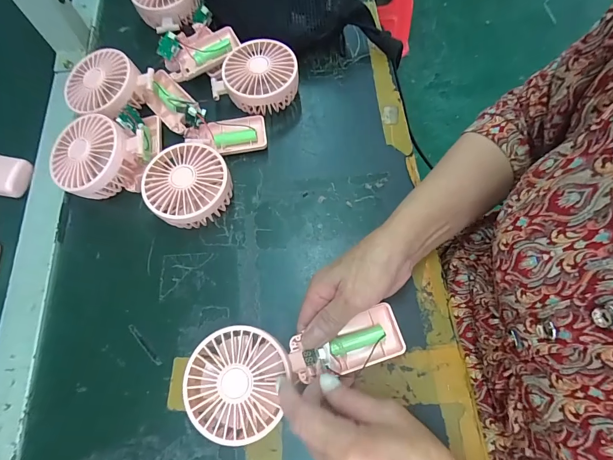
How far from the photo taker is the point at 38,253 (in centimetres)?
36.4

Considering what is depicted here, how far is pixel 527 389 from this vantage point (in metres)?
0.24

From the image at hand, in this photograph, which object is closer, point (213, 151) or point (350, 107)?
point (213, 151)

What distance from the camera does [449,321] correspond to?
1.066 ft

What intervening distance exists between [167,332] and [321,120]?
0.29 metres

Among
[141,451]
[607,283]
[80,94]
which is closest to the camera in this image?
[607,283]

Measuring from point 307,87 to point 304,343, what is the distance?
31.5 centimetres

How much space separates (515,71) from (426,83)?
51.3cm

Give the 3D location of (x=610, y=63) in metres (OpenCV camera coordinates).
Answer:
(0.188, -0.103, 0.213)

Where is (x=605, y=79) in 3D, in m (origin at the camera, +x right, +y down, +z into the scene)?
(0.190, -0.096, 0.219)

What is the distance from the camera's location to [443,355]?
12.31 inches

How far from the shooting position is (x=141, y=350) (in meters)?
0.33

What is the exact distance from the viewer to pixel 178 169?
0.35 metres

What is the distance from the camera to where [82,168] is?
1.151 ft

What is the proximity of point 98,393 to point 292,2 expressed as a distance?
459 mm

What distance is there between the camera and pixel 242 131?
398mm

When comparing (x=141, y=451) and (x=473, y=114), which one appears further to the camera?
(x=473, y=114)

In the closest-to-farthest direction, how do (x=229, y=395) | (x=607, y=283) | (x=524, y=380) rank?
(x=607, y=283) → (x=524, y=380) → (x=229, y=395)

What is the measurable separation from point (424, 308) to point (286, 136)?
9.78 inches

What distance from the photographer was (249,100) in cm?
39.1

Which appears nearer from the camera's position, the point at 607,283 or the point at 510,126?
the point at 607,283

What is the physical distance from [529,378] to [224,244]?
0.941 ft

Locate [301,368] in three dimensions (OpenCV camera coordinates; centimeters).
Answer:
(-0.4, 11.8, 29.2)
